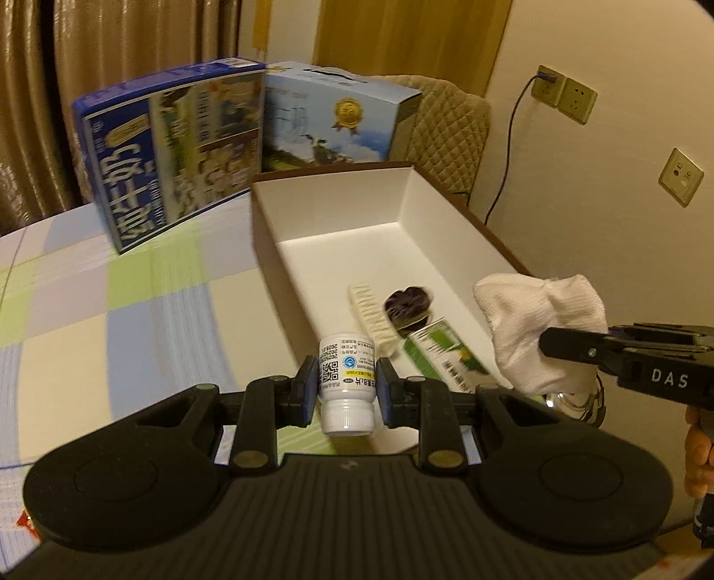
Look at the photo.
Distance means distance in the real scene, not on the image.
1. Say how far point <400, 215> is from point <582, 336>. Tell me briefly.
approx 16.2 inches
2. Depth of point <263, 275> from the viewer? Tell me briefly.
Roughly 16.4 inches.
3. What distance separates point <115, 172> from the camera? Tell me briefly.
Maybe 13.0 inches.
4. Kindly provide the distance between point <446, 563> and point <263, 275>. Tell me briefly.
Close to 15.9 inches.
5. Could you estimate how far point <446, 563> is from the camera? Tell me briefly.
Roughly 1.4 inches from the viewpoint.
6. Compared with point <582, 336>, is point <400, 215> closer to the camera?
No
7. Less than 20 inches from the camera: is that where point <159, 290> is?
Yes
